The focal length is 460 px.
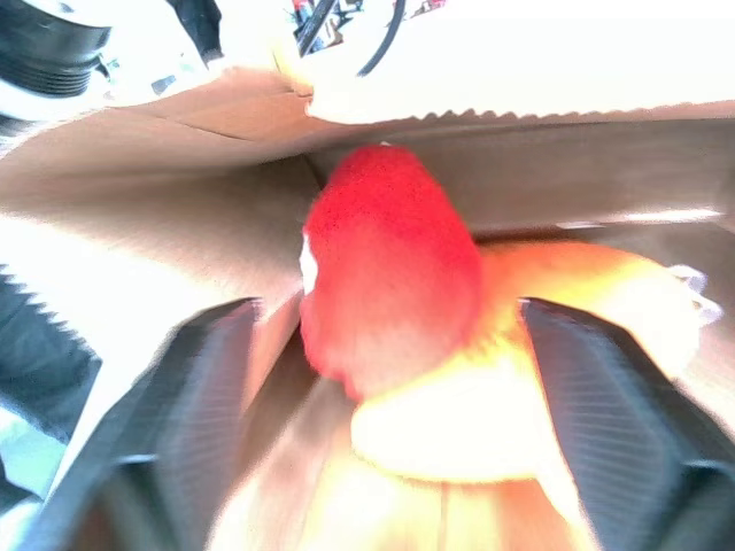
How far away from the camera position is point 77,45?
7.47 inches

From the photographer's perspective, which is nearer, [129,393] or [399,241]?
[129,393]

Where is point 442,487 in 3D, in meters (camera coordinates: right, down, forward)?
(0.026, 0.067, 0.142)

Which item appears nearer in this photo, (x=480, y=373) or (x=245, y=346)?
(x=245, y=346)

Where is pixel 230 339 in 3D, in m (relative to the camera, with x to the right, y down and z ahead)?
(-0.023, 0.011, 0.081)

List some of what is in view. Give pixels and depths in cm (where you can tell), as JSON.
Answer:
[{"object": "red toy", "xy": [384, 264]}, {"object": "orange toy", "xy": [505, 346], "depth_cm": 12.5}]

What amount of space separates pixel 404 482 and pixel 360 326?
6.1 cm

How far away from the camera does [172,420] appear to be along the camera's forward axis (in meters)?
0.06

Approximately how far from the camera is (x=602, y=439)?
7.2 cm

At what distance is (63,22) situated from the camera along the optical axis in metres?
0.18

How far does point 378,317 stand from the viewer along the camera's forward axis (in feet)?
0.40

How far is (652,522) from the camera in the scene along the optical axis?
62 millimetres

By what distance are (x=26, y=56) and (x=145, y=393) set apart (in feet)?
0.64

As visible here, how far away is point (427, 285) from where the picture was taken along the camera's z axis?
0.12 meters

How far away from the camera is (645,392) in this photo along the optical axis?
65 millimetres

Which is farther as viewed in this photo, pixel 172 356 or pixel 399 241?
pixel 399 241

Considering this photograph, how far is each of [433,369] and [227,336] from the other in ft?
0.22
